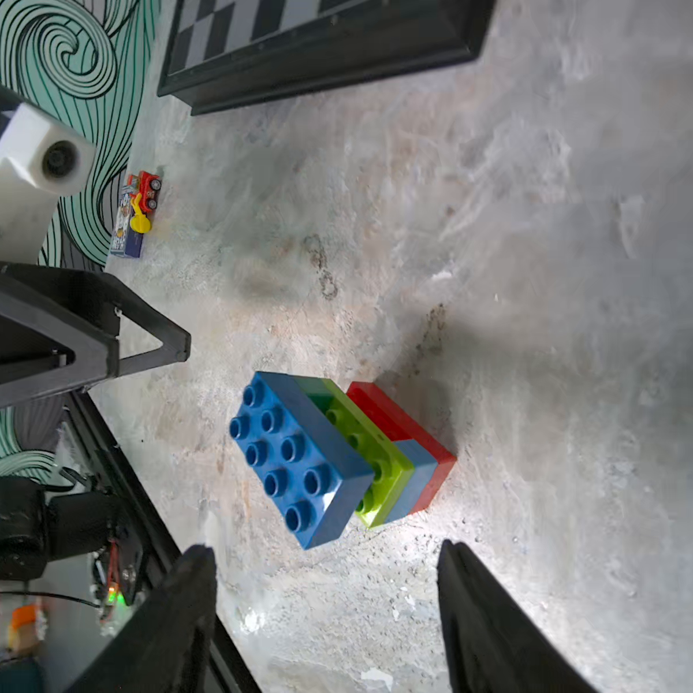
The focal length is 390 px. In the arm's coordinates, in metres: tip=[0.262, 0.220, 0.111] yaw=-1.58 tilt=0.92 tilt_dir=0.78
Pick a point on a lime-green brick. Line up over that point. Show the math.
Lime-green brick: at (390, 465)
Going straight down, the gripper lands at: (484, 493)
Error right in the image ≈ -0.020 m
Error up in the image ≈ 0.013 m
Image right, in the arm's axes = (cos(yaw), sin(yaw)) = (cos(-1.58), sin(-1.58)) = (-0.009, -1.000)
Image up, in the arm's axes = (-sin(yaw), cos(yaw)) = (1.000, -0.009)
Move = error right × image right + error up × image up = -0.020 × (-0.009, -1.000) + 0.013 × (1.000, -0.009) = (0.013, 0.020) m
New position = tip + move = (0.262, 0.220) + (0.013, 0.020) = (0.275, 0.240) m
Length of the move = √(0.013² + 0.020²) = 0.024 m
Lined up before the move (within 0.02 m)? 0.024 ≥ 0.02, so no
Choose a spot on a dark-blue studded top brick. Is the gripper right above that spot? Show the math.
Dark-blue studded top brick: at (313, 472)
Going straight down, the gripper lands at: (484, 493)
Error right in the image ≈ -0.027 m
Error up in the image ≈ 0.014 m
Image right, in the arm's axes = (cos(yaw), sin(yaw)) = (cos(-1.58), sin(-1.58)) = (-0.009, -1.000)
Image up, in the arm's axes = (-sin(yaw), cos(yaw)) = (1.000, -0.009)
Move = error right × image right + error up × image up = -0.027 × (-0.009, -1.000) + 0.014 × (1.000, -0.009) = (0.014, 0.027) m
New position = tip + move = (0.262, 0.220) + (0.014, 0.027) = (0.276, 0.247) m
Length of the move = √(0.014² + 0.027²) = 0.030 m
Lined up (within 0.02 m)? 0.030 ≥ 0.02, so no
